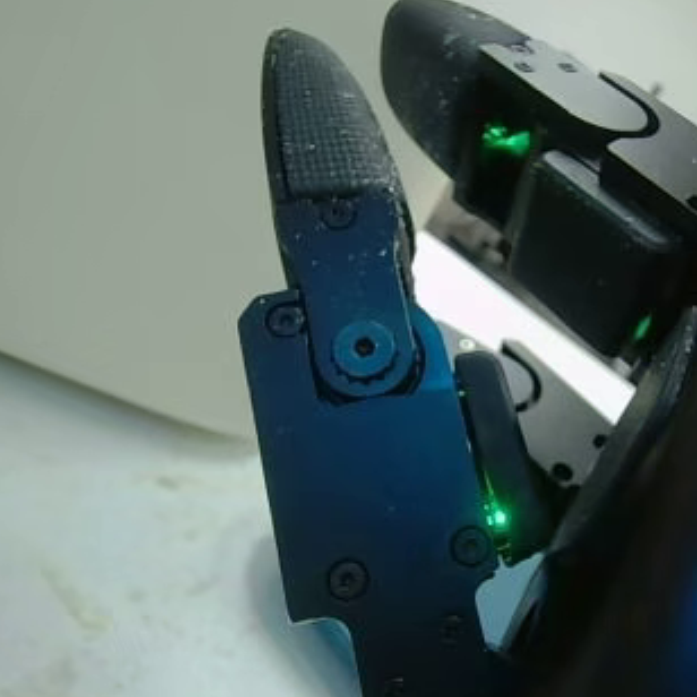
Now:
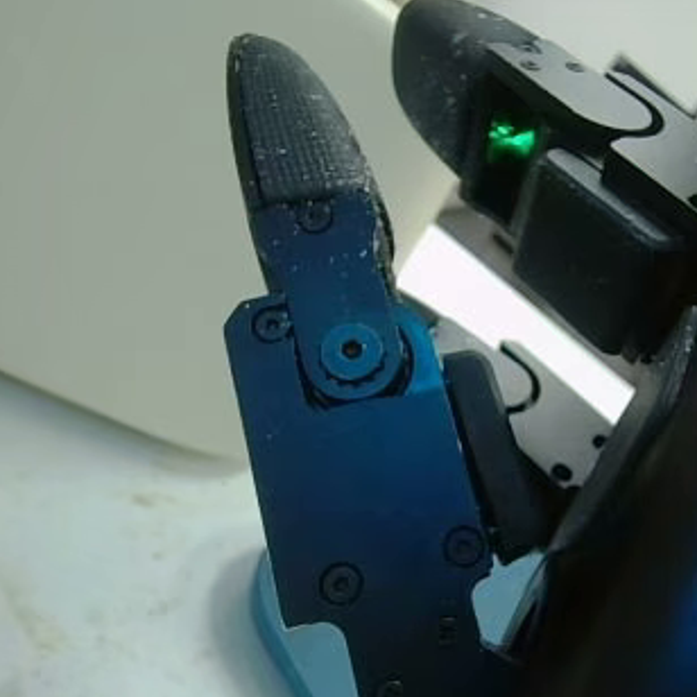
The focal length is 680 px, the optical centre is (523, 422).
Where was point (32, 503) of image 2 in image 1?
[58, 486]
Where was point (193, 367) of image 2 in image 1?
[212, 344]
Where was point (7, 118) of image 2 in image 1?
[21, 84]
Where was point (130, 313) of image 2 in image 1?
[147, 288]
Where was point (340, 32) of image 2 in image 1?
out of view
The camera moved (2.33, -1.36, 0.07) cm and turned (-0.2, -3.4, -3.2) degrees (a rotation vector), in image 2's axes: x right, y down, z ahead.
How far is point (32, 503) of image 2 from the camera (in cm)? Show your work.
In image 1: (58, 486)
Lens distortion: small
Corrected for the turn = (58, 486) rotated by (0.2, 3.4, 3.2) degrees = (112, 457)
Parallax in x = 112 - 32 = 80 px
Pixels from centre = 112 - 523 = -411 px
Depth = (focal length * move right - pixels from centre * move ahead) / parallax = (680 * 2.33 - (-411) * 0.07) / 80 = (1584.4 - (-28.77)) / 80 = 1613.17 / 80 = 20.2 cm
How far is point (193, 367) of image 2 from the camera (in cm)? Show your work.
In image 1: (212, 344)
Lens distortion: small
Corrected for the turn = (212, 344) rotated by (0.2, 3.4, 3.2) degrees = (264, 328)
Parallax in x = 264 - 193 = 71 px
Pixels from centre = 264 - 523 = -259 px
Depth = (focal length * move right - pixels from centre * move ahead) / parallax = (680 * 2.33 - (-259) * 0.07) / 71 = (1584.4 - (-18.13)) / 71 = 1602.53 / 71 = 22.6 cm
